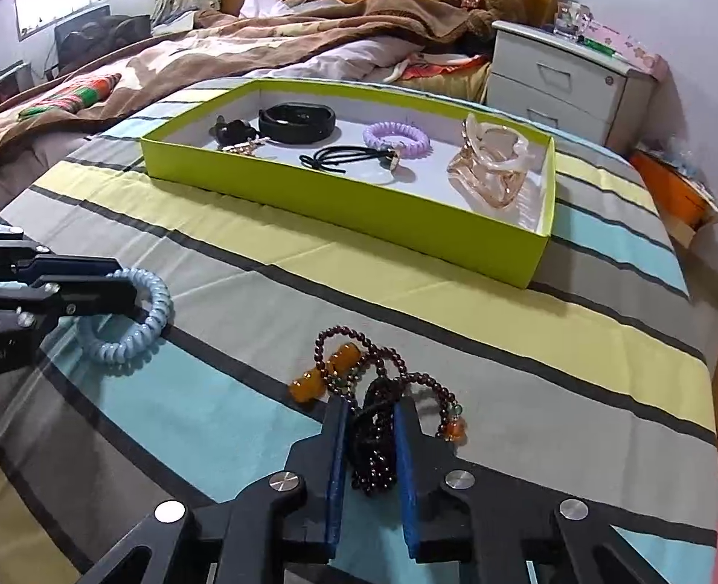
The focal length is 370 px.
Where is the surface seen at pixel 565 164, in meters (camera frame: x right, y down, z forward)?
(0.181, -0.116, 0.280)

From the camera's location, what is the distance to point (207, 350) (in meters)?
0.145

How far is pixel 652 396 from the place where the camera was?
0.129m

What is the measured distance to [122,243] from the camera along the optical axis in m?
0.194

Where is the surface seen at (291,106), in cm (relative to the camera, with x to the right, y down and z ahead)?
(-5.7, -15.9, 28.7)

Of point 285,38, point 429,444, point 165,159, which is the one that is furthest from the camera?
point 285,38

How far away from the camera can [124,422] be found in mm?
120

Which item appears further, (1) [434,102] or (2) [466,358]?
(1) [434,102]

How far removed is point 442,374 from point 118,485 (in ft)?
0.437

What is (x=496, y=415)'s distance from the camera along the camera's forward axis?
0.127 meters

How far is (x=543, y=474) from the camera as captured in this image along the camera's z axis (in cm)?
11.1

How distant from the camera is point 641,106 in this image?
78.4 cm

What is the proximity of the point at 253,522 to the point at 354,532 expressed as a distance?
52mm

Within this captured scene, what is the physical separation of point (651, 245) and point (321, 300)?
0.237m

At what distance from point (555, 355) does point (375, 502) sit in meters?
0.099

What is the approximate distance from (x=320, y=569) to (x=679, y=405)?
6.87 inches

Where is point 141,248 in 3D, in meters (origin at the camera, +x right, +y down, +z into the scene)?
(-0.127, -0.027, 0.190)

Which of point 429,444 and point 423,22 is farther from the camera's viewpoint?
point 423,22

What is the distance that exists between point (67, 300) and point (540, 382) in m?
0.203

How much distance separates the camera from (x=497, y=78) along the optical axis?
0.888 metres

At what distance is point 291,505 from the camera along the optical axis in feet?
0.227

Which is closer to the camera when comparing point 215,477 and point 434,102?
point 215,477

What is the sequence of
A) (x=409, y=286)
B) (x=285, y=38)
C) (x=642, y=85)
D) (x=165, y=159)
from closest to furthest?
1. (x=409, y=286)
2. (x=165, y=159)
3. (x=642, y=85)
4. (x=285, y=38)
